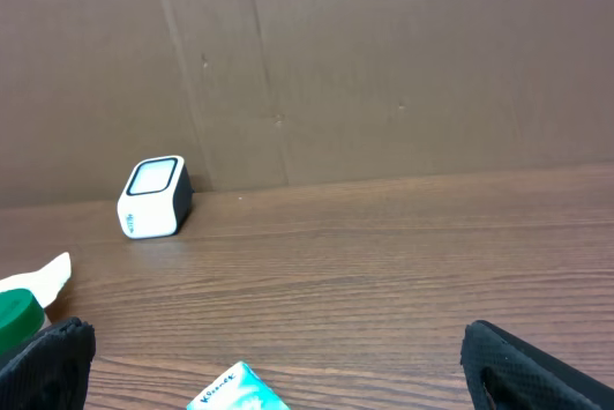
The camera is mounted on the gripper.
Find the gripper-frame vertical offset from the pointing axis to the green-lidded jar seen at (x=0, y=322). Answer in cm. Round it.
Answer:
14 cm down
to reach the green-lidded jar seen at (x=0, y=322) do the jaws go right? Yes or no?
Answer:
No
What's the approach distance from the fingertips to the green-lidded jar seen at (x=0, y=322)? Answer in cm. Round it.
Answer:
16 cm
